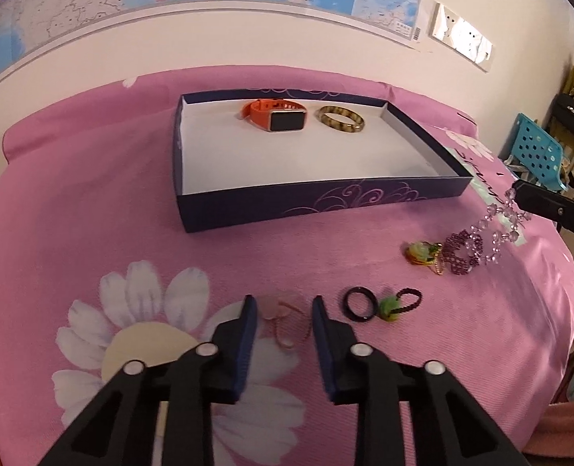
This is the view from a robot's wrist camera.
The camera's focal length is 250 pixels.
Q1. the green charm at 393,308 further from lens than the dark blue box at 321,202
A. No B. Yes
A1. A.

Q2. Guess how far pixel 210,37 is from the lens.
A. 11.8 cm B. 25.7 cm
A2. B.

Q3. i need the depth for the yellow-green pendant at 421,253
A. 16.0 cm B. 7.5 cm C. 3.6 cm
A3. A.

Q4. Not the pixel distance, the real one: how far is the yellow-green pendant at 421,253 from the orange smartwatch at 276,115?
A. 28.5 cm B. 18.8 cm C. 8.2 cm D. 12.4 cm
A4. B.

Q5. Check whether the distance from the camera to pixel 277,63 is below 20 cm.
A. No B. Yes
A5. A.

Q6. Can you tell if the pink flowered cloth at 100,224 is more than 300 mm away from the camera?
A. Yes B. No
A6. B.

